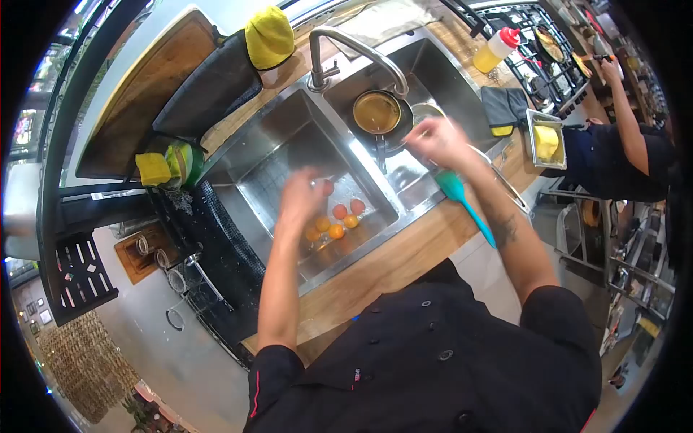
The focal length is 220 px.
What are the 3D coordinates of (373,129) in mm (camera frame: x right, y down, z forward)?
(88, -277, 642)

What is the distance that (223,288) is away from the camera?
56.3cm

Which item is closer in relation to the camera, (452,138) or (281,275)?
(452,138)

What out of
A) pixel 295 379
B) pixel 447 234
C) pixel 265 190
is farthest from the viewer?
pixel 265 190

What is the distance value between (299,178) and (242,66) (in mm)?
322

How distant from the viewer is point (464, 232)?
0.511 m

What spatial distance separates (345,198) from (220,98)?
47.8 cm

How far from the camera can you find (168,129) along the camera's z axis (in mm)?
384

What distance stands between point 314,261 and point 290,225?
0.433m

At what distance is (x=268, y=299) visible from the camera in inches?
15.68

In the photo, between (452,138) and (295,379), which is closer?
(295,379)

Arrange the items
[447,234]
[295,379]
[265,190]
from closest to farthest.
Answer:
[295,379] < [447,234] < [265,190]

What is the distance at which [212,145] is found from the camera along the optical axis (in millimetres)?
507

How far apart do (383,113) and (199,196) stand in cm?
60.3

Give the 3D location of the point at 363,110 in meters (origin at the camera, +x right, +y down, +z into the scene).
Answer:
(0.058, -0.336, 0.624)

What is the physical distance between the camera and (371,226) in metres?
0.714

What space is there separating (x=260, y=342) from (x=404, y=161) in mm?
637

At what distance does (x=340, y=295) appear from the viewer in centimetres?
55.5

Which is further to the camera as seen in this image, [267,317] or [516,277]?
[267,317]

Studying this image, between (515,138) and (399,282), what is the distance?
524mm

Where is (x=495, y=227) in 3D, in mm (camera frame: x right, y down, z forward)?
(257, 13, 316)

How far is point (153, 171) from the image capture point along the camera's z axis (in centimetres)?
37.0

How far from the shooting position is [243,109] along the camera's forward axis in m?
0.482
